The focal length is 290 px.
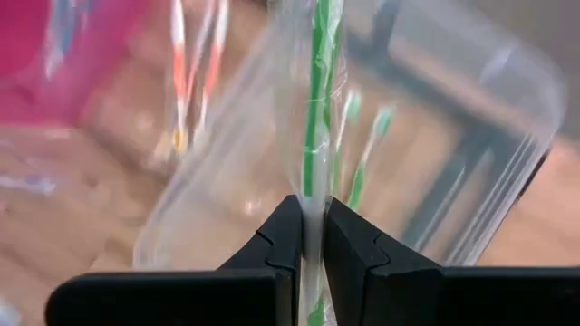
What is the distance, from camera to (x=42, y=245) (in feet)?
1.095

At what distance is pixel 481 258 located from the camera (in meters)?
0.324

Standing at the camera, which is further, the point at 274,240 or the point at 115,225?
the point at 115,225

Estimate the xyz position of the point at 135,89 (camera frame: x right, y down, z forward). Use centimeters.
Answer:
(-17.3, -8.1, 33.2)

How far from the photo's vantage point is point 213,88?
0.322 meters

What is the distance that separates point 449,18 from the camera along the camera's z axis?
0.322 metres

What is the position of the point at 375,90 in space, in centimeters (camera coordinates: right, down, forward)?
(9.6, -7.8, 32.5)

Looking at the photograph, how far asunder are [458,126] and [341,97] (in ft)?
0.439

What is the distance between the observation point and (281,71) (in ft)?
1.085

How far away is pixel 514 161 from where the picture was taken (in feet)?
1.053

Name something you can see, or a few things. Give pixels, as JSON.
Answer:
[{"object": "clear bin", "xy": [507, 109]}]

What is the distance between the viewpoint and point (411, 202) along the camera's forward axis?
32.7 centimetres

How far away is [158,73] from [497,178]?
395mm

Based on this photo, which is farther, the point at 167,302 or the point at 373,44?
the point at 373,44

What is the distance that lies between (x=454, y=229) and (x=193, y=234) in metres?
0.291

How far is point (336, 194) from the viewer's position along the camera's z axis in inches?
12.81

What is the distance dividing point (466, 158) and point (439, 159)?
29mm

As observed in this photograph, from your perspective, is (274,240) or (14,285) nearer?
(274,240)
